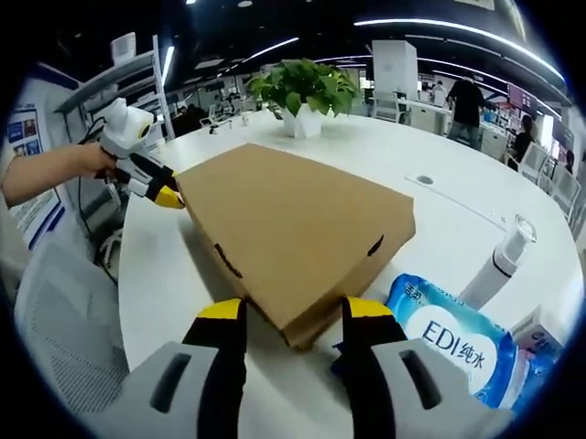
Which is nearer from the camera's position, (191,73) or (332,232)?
(332,232)

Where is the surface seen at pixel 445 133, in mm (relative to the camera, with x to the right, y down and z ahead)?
(2468, -1353, 2194)

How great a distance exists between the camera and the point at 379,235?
120 mm

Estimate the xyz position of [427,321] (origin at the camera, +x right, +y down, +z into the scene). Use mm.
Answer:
(105, 83, 108)

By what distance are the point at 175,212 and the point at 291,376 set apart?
0.36 metres

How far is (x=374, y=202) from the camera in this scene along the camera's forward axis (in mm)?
146

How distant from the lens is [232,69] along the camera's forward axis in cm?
487.3

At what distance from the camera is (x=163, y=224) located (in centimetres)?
32.1

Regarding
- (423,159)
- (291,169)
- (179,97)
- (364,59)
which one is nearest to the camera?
(291,169)

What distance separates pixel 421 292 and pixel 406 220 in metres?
0.07

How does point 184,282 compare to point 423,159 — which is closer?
point 184,282

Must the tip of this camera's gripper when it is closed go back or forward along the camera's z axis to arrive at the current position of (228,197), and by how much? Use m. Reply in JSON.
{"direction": "forward", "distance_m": 0.052}

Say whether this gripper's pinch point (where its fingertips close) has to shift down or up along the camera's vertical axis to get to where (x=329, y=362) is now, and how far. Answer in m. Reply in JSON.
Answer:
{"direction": "down", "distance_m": 0.072}

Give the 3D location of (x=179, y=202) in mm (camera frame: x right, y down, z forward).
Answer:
(-173, -20, 254)

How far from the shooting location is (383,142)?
0.56m

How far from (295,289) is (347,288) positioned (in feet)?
0.11

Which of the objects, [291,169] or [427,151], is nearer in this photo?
[291,169]

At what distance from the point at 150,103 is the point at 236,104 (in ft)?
14.44

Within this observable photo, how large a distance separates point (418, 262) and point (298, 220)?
0.559 ft

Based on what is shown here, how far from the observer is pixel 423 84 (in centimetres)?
373.7

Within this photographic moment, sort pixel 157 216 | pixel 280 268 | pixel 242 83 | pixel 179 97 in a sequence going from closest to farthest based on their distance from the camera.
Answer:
pixel 280 268, pixel 157 216, pixel 179 97, pixel 242 83

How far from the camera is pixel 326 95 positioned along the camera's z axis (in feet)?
1.69

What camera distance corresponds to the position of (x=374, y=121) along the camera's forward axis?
0.85 meters

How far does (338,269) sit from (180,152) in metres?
0.97

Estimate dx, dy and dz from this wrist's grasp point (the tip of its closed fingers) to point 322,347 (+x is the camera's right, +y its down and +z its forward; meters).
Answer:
(0.015, 0.063, 0.014)

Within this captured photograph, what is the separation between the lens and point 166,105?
1.48 m

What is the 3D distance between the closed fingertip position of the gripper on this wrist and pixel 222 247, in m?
0.07
